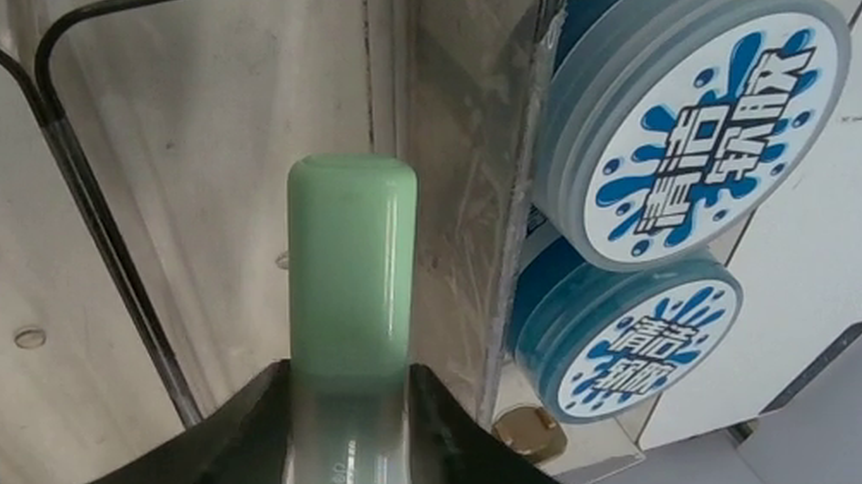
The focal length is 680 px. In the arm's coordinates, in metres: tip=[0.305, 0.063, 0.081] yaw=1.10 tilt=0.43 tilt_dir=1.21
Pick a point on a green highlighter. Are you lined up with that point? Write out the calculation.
Green highlighter: at (351, 203)
Where the gripper would land: (348, 374)
Error right in the image ≈ 0.004 m
Error up in the image ≈ 0.043 m
Image right, in the arm's axes = (cos(yaw), sin(yaw)) = (cos(1.10), sin(1.10)) = (0.454, 0.891)
Image up, in the arm's axes = (-sin(yaw), cos(yaw)) = (-0.891, 0.454)
Move = error right × image right + error up × image up = 0.004 × (0.454, 0.891) + 0.043 × (-0.891, 0.454) = (-0.036, 0.023) m
Goal = tip + move = (0.305, 0.063) + (-0.036, 0.023) = (0.269, 0.086) m
Length of the move = √((-0.036)² + 0.023²) = 0.043 m
Lined up (within 0.02 m)? 0.043 ≥ 0.02, so no
